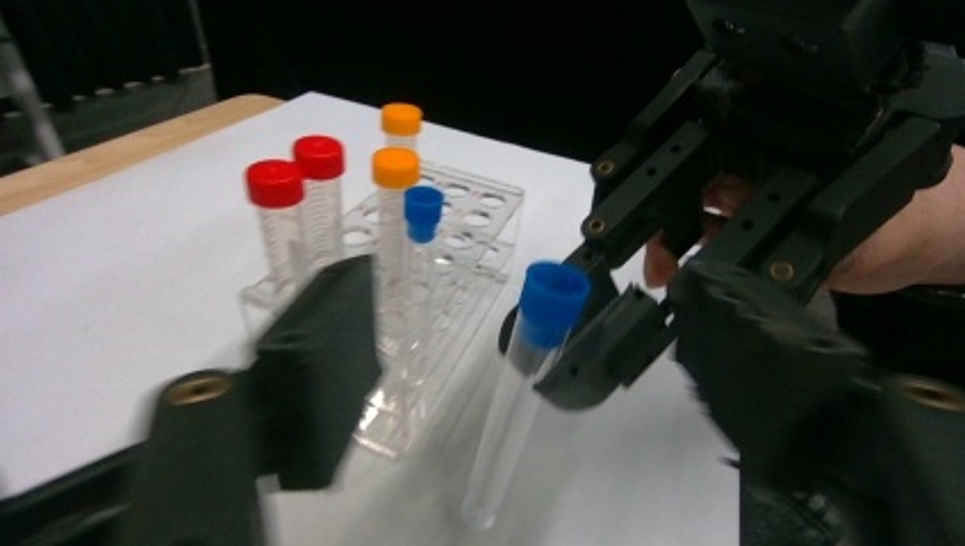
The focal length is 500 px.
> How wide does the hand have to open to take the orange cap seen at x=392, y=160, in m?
About 0.018 m, judging by the image.
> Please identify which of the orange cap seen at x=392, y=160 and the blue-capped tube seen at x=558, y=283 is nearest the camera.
The nearer one is the blue-capped tube.
